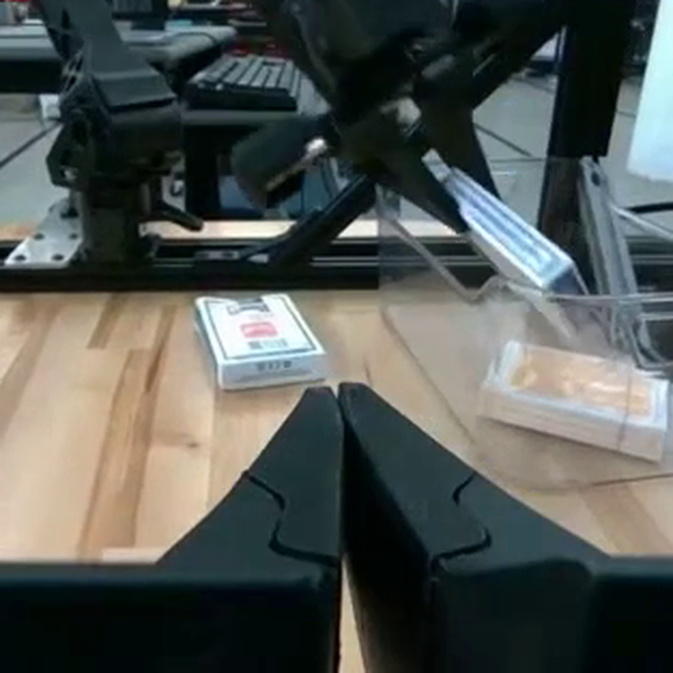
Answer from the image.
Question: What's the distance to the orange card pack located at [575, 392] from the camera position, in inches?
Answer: 13.1 in

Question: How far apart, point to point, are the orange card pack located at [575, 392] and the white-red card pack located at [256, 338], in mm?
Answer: 189 mm

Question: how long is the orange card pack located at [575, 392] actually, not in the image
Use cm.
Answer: 8.5 cm

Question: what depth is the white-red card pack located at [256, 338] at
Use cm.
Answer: 43.9 cm

